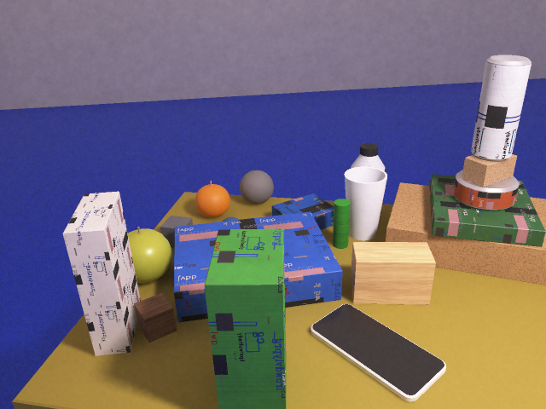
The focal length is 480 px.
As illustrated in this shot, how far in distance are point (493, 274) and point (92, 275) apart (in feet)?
1.72

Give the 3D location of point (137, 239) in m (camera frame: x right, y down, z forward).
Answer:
(-0.183, 0.047, 0.646)

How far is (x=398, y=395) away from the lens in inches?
19.18

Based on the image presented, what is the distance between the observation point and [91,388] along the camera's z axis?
51.0cm

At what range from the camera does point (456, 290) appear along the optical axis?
2.098 feet

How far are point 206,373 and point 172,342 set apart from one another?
0.07m

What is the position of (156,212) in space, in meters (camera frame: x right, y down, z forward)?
(-0.538, 0.037, 2.199)

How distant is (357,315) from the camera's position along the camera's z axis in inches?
23.18

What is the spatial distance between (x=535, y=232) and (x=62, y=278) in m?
1.61

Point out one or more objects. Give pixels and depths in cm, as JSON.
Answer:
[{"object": "cup", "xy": [364, 200], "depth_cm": 72.1}, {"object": "ball", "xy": [256, 187], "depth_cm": 84.6}, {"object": "box", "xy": [104, 271], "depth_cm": 50.1}]

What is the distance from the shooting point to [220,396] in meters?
0.45

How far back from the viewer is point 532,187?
232.4cm

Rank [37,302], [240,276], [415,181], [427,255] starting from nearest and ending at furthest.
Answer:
[240,276], [427,255], [37,302], [415,181]

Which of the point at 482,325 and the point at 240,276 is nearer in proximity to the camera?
the point at 240,276

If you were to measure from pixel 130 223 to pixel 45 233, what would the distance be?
1.160ft

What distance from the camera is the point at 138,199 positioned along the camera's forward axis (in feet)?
7.62

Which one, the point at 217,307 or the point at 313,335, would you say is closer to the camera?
the point at 217,307

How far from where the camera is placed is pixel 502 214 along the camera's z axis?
0.66m
